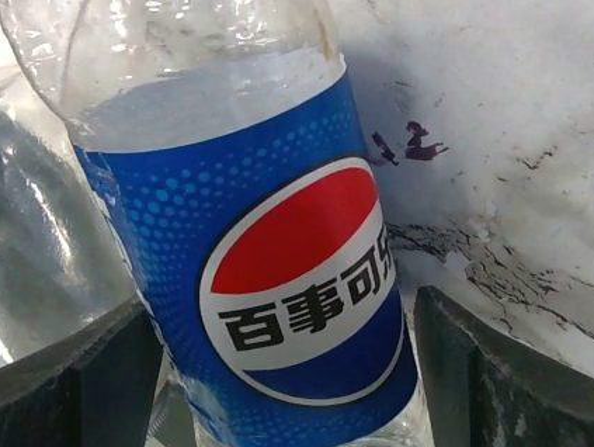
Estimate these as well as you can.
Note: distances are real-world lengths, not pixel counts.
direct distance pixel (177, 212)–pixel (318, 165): 0.027 meters
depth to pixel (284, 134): 0.097 meters
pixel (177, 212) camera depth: 0.099 meters
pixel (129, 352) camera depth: 0.113 meters
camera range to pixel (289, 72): 0.101 meters
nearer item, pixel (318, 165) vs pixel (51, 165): Pixel (318, 165)
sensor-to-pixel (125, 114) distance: 0.098 meters
